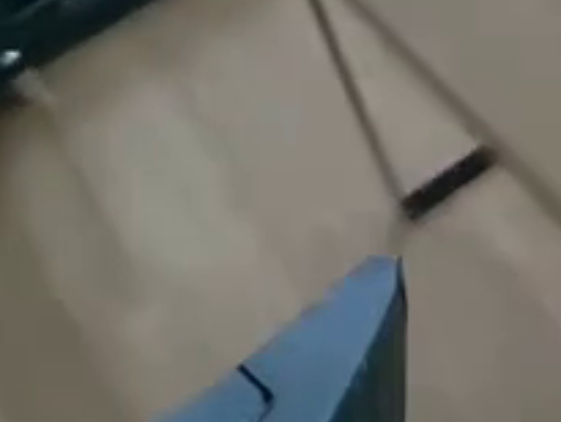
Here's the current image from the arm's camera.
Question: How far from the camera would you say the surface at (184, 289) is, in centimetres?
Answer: 37.8 cm.

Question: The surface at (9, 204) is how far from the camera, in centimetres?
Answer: 44.0 cm.

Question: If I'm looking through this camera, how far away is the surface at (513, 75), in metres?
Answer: 0.189 m.

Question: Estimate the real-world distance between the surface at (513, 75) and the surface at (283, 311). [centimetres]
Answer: 18.6 cm.

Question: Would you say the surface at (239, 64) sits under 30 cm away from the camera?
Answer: Nope.

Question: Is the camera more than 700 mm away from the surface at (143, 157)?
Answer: Nope.

